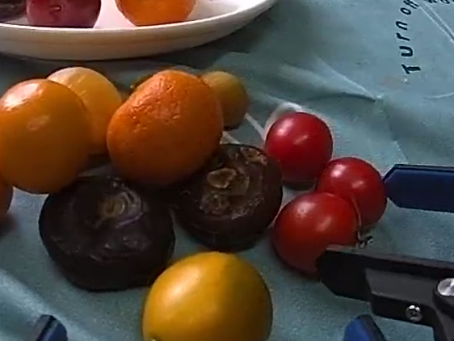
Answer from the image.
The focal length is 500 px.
Prompt: Splitting the photo down the middle, which half would be safe to throw away if the dark wrinkled fruit at (107, 236) is needed, right or left?
Response: right

Prompt: Of two statements, 'the dark wrinkled fruit at (107, 236) is left of the centre' and 'the dark wrinkled fruit at (107, 236) is right of the centre', which is true, the second or the first?
Response: the first

